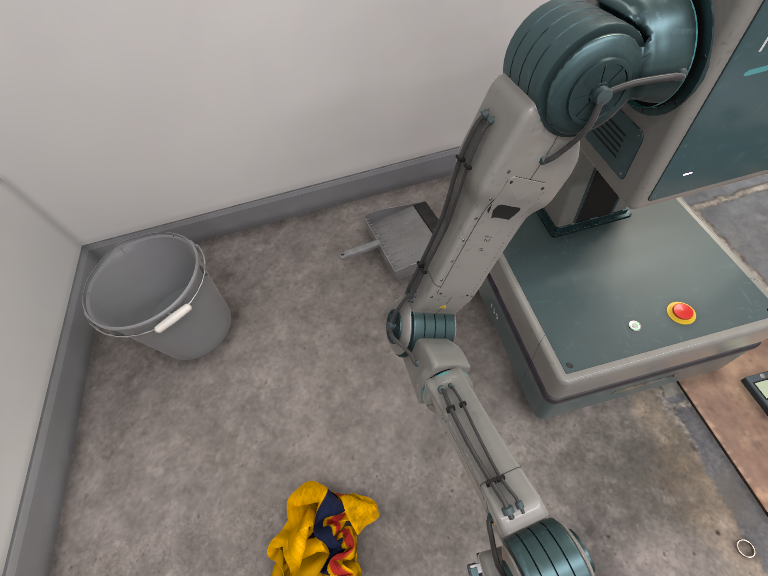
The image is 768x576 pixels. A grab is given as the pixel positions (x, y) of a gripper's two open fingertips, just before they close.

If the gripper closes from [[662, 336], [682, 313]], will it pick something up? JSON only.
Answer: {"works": false, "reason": "finger_hits_object"}

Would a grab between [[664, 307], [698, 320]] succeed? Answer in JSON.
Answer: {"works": true}

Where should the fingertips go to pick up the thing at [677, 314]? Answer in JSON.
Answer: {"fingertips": [[666, 303], [696, 323]]}

